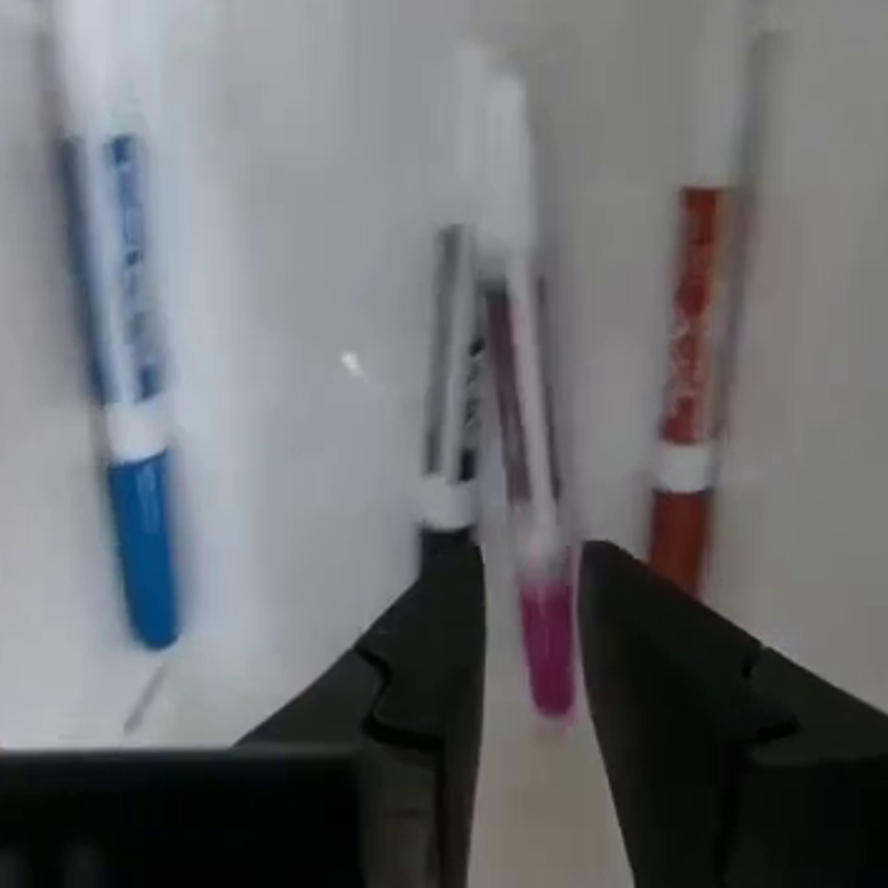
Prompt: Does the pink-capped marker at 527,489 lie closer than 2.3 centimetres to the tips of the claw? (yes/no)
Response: no

